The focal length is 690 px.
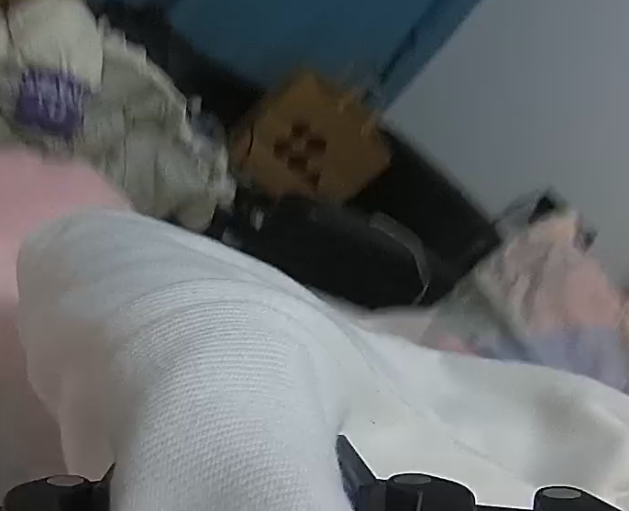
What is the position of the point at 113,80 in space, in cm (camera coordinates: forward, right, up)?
(108.9, -33.2, 29.6)

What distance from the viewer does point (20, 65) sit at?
37.88 inches

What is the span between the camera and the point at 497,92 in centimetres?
182.9

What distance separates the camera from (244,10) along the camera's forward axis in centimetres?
169.6

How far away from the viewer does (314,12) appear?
5.891 ft

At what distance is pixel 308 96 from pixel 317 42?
0.30 meters

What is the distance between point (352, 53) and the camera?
193.9 cm

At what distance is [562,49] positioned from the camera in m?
1.71

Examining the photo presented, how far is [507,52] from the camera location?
5.988 ft

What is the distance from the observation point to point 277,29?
5.846 feet

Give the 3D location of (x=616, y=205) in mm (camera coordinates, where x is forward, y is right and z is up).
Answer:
(1543, 732, 122)

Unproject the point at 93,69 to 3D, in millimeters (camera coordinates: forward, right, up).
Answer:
(1008, -340, 295)

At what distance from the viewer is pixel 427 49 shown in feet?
6.49
